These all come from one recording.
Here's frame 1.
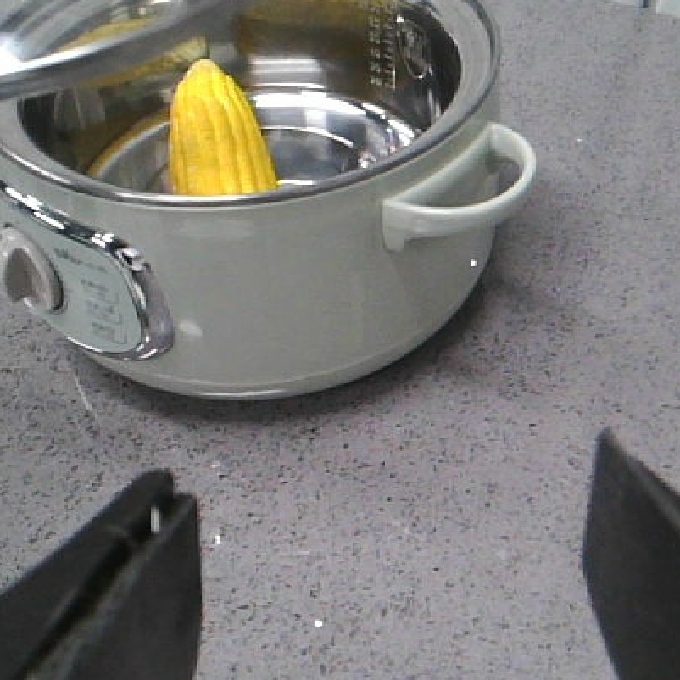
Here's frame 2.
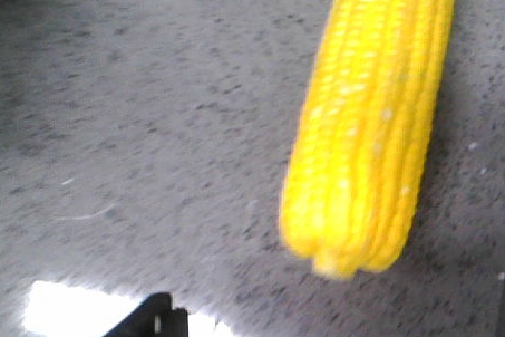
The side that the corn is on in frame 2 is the right.
